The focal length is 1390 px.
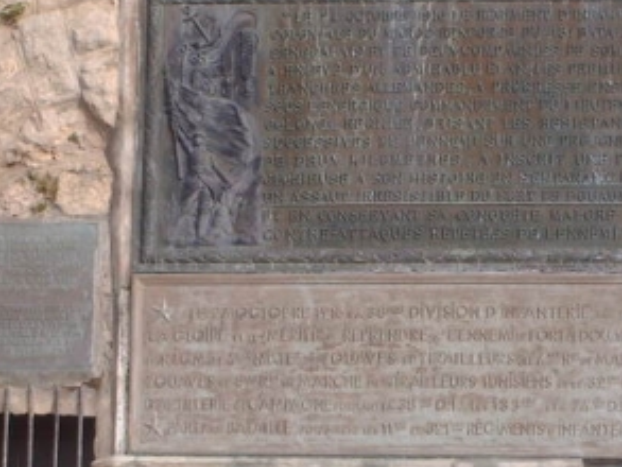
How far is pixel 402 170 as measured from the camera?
21.1ft

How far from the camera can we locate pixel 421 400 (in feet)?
20.4

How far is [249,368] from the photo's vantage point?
6.32 meters

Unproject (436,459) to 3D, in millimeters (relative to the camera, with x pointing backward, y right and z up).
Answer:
(-6129, 560, -1010)

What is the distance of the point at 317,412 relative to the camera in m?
6.24

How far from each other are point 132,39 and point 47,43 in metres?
0.41

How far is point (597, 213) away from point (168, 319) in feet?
6.65

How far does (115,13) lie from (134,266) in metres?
1.25

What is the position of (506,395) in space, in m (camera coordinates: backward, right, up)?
(-6.17, 0.88, -0.73)

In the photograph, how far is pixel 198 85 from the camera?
21.7ft

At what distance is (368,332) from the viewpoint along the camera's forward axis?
630 centimetres

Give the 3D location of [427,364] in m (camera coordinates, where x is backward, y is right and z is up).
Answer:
(-6.23, 0.53, -0.59)

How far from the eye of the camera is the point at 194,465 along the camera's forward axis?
6210 millimetres

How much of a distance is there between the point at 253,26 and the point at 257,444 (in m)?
1.98

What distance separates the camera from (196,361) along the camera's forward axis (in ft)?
20.8

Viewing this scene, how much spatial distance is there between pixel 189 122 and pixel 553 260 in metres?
1.81

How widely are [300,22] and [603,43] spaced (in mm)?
1426

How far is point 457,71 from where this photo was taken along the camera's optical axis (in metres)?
6.51
